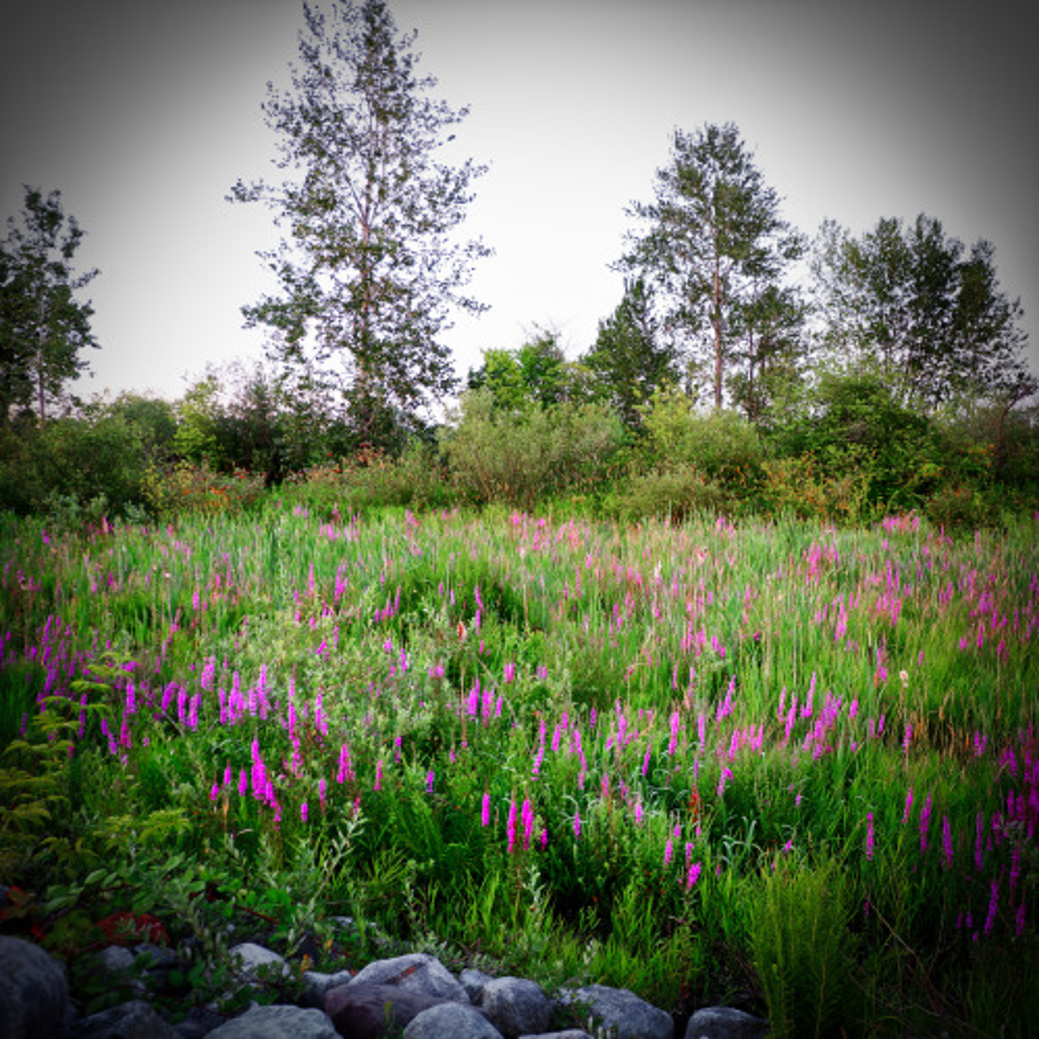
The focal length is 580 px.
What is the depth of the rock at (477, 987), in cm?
142.9
